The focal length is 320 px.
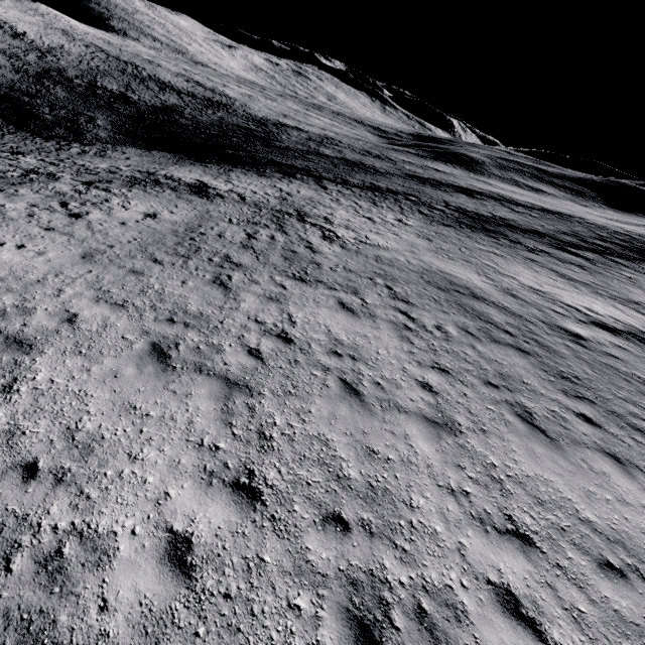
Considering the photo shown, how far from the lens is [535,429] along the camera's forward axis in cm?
716

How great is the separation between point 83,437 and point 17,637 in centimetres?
227

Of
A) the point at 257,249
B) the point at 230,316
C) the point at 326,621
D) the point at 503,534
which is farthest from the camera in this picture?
the point at 257,249

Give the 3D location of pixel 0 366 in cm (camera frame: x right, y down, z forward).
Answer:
(-554, 75, 555)

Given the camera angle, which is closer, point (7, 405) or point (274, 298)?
point (7, 405)

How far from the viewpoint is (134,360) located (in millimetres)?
6395

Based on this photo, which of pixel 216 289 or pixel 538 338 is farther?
pixel 538 338

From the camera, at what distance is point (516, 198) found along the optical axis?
4753 cm

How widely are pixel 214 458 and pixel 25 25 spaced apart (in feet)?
393

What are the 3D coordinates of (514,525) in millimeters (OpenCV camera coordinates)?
(2981, 3153, 5008)

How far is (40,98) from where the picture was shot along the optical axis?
2016 inches

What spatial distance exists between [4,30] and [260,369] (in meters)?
108

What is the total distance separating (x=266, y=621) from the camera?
3.40m

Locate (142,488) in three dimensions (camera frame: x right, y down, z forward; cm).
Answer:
(-239, 221, 429)

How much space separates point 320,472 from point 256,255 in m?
10.0

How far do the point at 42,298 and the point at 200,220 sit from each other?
10007 millimetres

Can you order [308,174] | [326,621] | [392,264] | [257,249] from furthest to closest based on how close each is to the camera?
1. [308,174]
2. [392,264]
3. [257,249]
4. [326,621]

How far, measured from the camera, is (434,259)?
1834 centimetres

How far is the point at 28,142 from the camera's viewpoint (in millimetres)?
35531

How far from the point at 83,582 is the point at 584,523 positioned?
23.3 feet

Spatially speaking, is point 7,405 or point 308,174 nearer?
point 7,405

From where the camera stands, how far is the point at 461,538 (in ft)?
15.2

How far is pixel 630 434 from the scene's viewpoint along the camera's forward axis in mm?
7789
